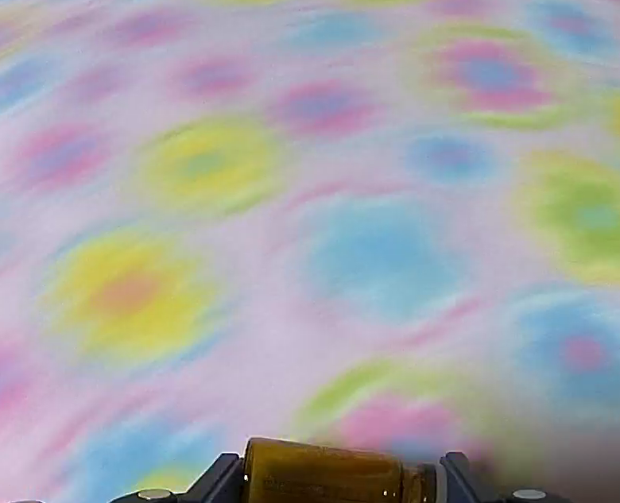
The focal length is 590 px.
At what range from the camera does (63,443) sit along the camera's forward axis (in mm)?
181

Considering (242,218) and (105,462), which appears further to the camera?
(242,218)

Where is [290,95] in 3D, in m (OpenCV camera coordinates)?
(-0.009, -0.070, 0.260)

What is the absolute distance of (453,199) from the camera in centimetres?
22.8

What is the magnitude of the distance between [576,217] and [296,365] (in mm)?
128

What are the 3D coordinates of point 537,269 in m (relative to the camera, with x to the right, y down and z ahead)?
(0.086, 0.005, 0.212)

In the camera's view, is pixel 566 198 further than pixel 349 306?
Yes

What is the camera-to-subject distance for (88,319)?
201 millimetres

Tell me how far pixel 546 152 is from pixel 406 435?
13.8cm

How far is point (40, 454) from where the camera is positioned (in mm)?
180

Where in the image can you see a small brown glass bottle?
[332, 486]

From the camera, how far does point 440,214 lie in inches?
8.84

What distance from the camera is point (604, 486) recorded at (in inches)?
6.69

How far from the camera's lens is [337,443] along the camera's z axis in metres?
0.181

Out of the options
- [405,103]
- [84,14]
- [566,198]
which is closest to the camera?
[566,198]

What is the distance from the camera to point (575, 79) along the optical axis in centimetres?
26.2

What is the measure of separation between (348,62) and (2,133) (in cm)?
16.7

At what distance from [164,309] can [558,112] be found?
7.52 inches
